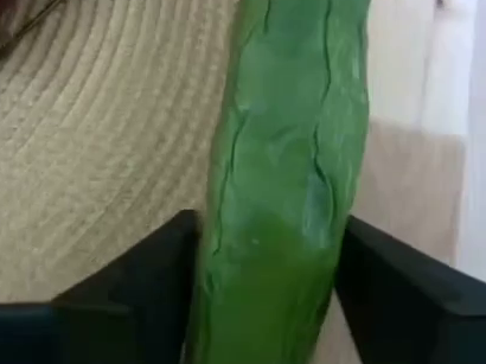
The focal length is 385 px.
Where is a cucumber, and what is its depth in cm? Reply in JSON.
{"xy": [287, 170], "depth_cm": 7.8}
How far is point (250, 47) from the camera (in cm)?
8.3
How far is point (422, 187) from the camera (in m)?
0.114
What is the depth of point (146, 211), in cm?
11.0
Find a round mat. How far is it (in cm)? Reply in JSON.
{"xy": [57, 183], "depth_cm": 11.2}
